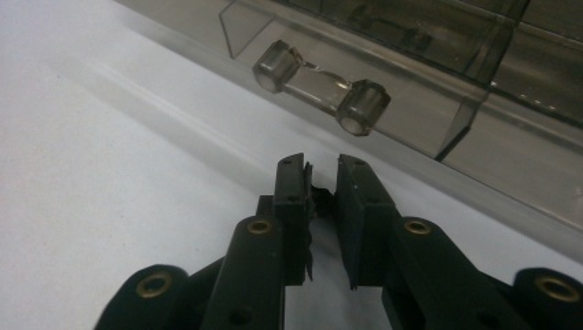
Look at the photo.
Prompt: Camera-to-spot at (219, 246) range? Answer in cm. Return JSON.
Response: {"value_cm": 10.6}

Prompt: Who is nearer to the camera, the spot at (216, 52) or the spot at (376, 184)? Return JSON.
Response: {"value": "spot at (376, 184)"}

Prompt: I'd like the distance from the camera to the spot at (384, 90). Answer in cm. Return JSON.
Response: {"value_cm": 6.9}

Prompt: Say whether the spot at (535, 241) is located less than 20 centimetres from the camera that shot this. Return JSON.
Response: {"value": true}

